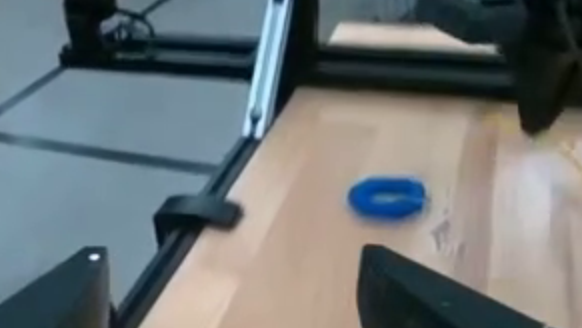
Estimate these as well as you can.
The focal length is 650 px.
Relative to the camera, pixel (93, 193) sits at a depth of 199.9 centimeters.
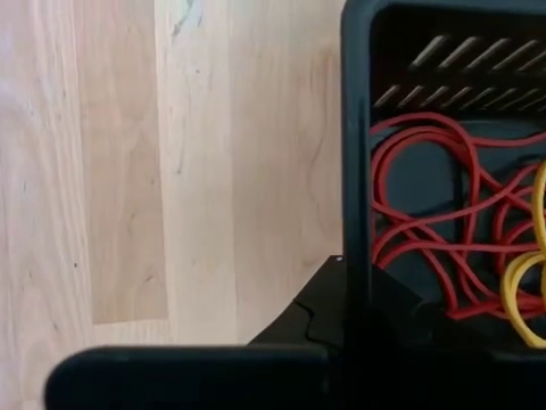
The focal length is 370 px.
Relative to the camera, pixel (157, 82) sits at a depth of 24.1 centimeters.
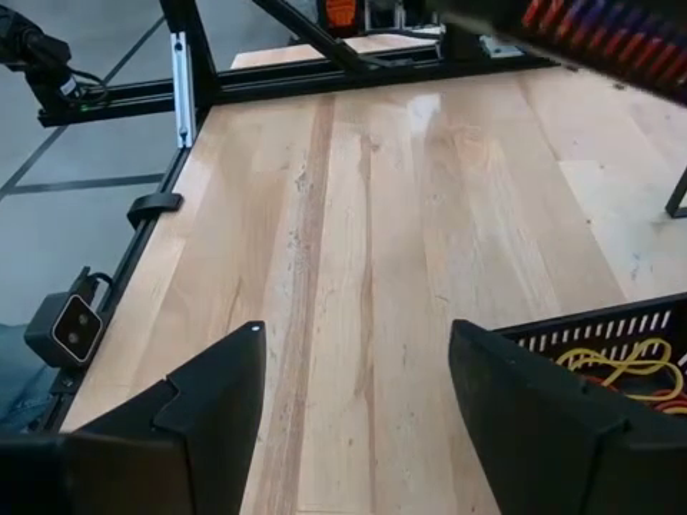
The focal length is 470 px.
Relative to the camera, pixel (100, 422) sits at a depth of 5.9 centimeters.
